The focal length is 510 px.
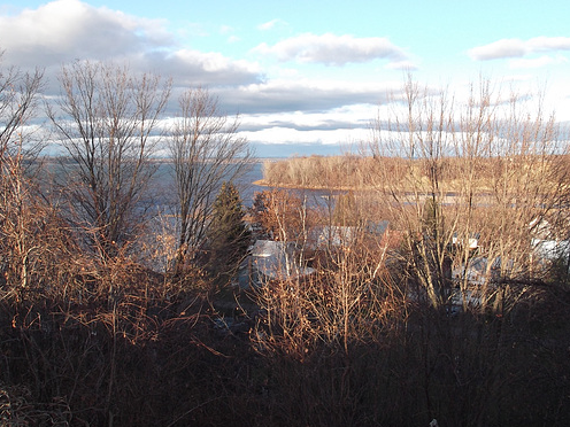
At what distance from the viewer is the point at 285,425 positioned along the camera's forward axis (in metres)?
7.97

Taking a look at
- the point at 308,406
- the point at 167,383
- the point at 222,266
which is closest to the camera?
the point at 308,406

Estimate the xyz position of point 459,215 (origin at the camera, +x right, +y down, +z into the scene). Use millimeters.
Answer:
(5166, 55, 15447)

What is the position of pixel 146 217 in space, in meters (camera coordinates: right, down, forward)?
(-6.41, 0.19, 23.36)

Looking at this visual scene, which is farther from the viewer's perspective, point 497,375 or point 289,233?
point 289,233

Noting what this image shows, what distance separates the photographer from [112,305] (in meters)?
9.54

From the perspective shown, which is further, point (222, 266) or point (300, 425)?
point (222, 266)

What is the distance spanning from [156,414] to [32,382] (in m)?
2.19

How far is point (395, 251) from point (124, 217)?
1304 centimetres

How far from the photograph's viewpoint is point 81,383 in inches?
329

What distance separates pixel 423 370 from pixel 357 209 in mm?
15438

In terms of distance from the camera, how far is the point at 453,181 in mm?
15214

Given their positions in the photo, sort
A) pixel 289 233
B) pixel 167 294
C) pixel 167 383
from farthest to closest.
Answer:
1. pixel 289 233
2. pixel 167 294
3. pixel 167 383

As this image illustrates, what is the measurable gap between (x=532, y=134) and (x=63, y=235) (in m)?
13.2

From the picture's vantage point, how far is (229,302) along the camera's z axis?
850 inches

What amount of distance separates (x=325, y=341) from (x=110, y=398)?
3.72m

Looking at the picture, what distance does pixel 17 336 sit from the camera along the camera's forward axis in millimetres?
8682

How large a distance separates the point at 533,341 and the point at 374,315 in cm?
330

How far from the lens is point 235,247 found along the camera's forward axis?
2404 cm

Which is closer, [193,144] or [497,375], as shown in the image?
[497,375]

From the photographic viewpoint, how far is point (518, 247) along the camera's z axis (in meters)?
14.9

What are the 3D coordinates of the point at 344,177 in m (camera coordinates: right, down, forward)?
(2.68, -1.65, 23.47)

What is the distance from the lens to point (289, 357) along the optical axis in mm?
8472
